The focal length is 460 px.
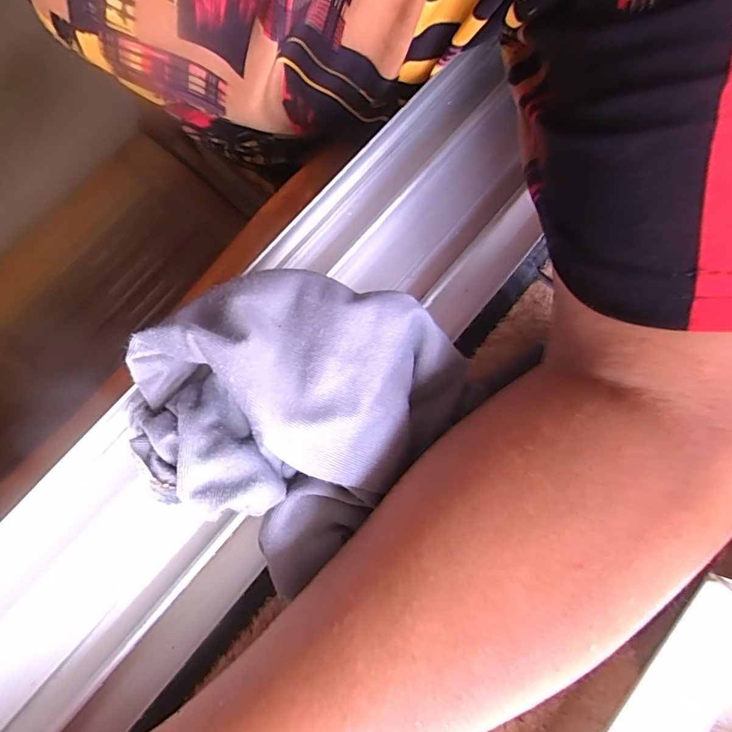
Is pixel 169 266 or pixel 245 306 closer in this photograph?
pixel 245 306

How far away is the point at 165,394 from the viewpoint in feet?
0.547

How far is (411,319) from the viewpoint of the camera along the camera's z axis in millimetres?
161

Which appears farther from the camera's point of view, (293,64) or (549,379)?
(293,64)

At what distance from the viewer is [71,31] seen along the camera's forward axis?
23.4cm

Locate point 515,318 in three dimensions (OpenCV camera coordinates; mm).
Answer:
(68, -22, 209)

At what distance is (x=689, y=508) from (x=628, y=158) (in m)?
0.093

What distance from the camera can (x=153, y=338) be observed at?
0.494 ft

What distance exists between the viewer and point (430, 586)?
124mm

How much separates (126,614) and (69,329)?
914mm

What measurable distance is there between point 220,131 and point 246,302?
0.254 m

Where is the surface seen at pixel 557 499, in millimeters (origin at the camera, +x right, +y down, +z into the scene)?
(50, 35, 121)

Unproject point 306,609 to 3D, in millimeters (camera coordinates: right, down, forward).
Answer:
(-19, 76, 142)

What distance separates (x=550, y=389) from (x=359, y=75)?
0.171 m

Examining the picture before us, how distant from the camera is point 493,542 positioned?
0.122m

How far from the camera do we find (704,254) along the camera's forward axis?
0.378ft

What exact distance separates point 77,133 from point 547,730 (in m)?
1.889

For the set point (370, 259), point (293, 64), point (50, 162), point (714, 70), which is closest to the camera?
point (714, 70)

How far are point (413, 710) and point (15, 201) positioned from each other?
187.5cm

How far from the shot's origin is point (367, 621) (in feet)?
0.417

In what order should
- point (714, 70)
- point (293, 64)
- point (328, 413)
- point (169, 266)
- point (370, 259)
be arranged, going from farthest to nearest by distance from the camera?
point (169, 266)
point (293, 64)
point (370, 259)
point (328, 413)
point (714, 70)

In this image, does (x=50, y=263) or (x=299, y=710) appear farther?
(x=50, y=263)

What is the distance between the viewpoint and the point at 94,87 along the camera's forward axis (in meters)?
1.489
